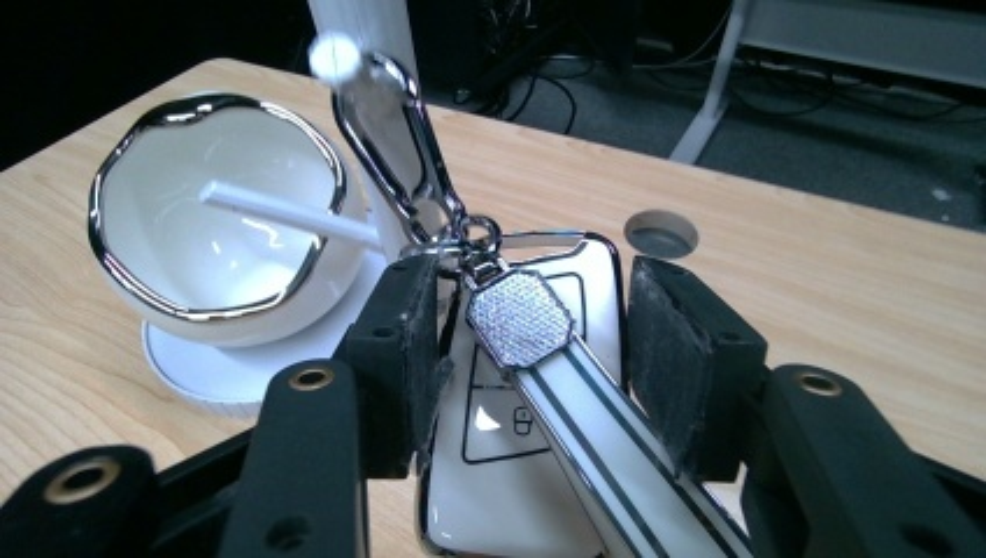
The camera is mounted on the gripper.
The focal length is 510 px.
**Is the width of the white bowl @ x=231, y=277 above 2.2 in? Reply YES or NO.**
YES

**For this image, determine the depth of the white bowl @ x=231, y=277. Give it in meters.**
about 0.31 m

